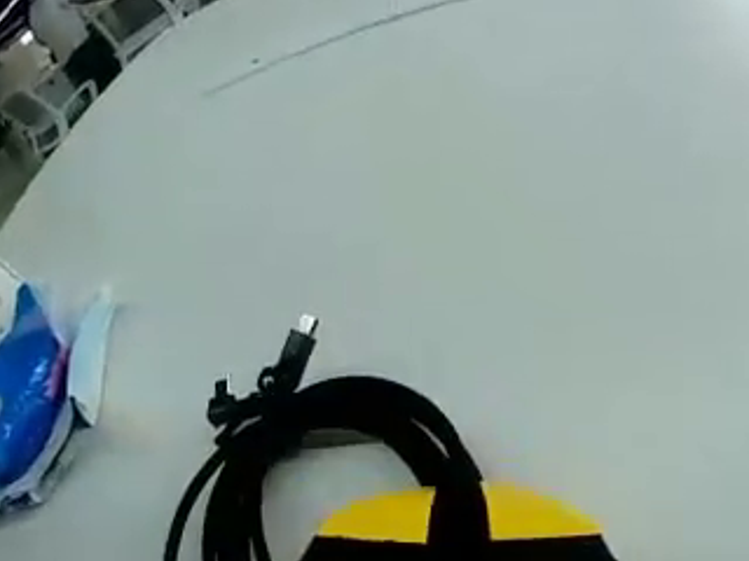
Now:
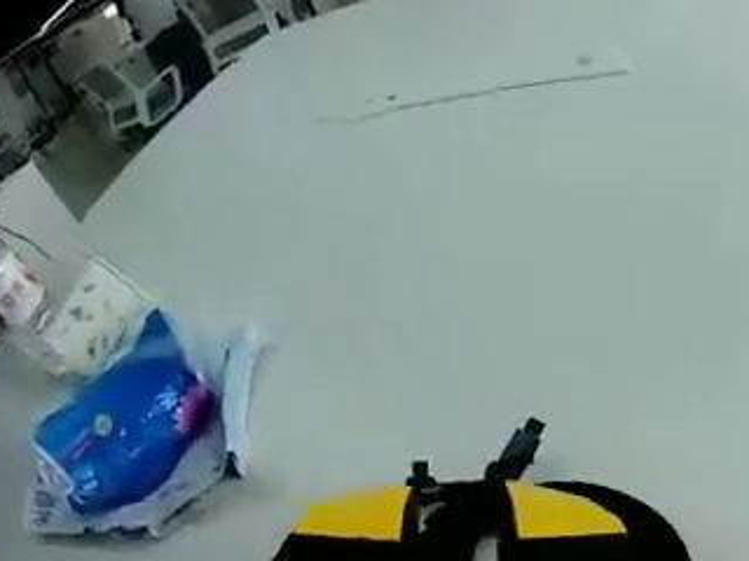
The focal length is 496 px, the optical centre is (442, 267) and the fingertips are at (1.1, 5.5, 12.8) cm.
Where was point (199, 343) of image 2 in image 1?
[67, 314]
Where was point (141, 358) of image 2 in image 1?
[19, 335]
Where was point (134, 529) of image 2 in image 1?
[19, 497]
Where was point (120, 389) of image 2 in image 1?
[5, 368]
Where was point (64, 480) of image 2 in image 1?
out of view
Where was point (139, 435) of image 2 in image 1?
[21, 409]
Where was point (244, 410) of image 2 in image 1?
[100, 363]
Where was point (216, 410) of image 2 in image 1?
[68, 364]
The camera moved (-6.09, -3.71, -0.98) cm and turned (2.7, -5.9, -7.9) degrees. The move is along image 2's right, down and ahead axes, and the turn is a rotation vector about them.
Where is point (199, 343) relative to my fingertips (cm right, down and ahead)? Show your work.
In image 1: (67, 314)
Lens distortion: too large to triangulate
Estimated depth ≈ 29.0 cm
Right of the camera ≈ -15.7 cm
Down from the camera ≈ 4.9 cm
From the fingertips = (right, down, depth) − fingertips = (-15.7, 4.9, 29.0) − (1.1, 5.5, 12.8) = (-16.8, -0.6, 16.2) cm
If I closed now, would that point be between the fingertips? no
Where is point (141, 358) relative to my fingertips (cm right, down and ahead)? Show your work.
In image 1: (19, 335)
Lens distortion: too large to triangulate
Estimated depth ≈ 25.4 cm
Right of the camera ≈ -18.0 cm
Down from the camera ≈ 5.5 cm
From the fingertips = (right, down, depth) − fingertips = (-18.0, 5.5, 25.4) − (1.1, 5.5, 12.8) = (-19.1, 0.0, 12.6) cm
If I closed now, would that point be between the fingertips? no
